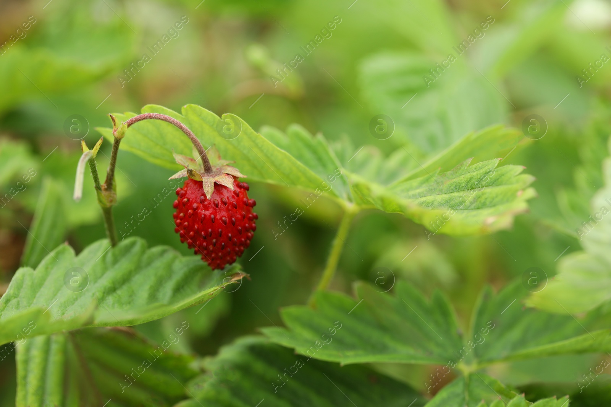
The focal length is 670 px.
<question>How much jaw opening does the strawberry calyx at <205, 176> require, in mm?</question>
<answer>10 millimeters</answer>
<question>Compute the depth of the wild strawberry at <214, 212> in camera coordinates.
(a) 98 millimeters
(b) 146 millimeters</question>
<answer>a</answer>
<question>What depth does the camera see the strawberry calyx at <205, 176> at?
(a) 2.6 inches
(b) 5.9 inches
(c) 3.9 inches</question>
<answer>c</answer>
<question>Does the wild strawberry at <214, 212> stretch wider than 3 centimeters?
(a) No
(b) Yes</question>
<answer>a</answer>
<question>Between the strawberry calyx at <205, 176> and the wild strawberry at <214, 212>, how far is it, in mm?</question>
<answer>6 millimeters</answer>
